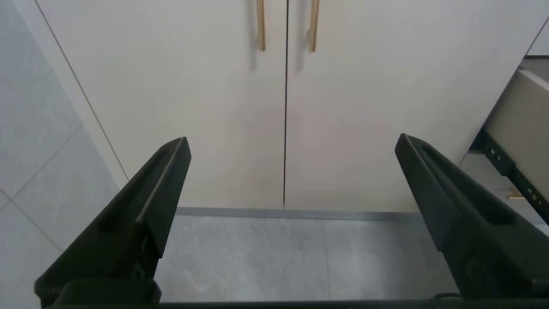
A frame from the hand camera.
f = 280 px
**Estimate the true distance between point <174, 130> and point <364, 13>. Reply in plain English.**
Taking depth into account, point <174, 130> and point <364, 13> are 44.2 centimeters apart.

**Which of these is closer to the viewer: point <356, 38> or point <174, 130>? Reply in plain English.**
Of point <356, 38> and point <174, 130>, the lower depth value goes to point <356, 38>.

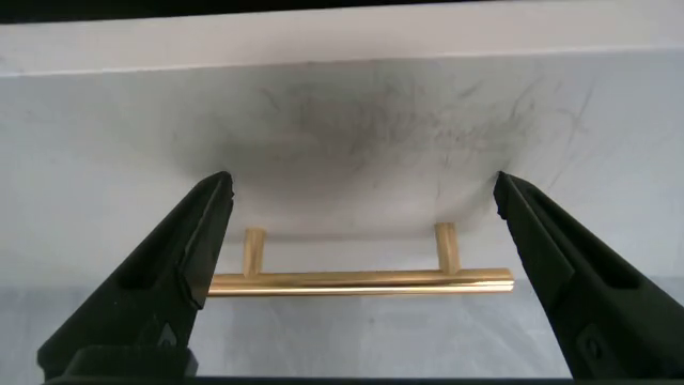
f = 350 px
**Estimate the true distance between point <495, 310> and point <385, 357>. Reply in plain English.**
Taking depth into account, point <495, 310> and point <385, 357> are 20.5 centimeters apart.

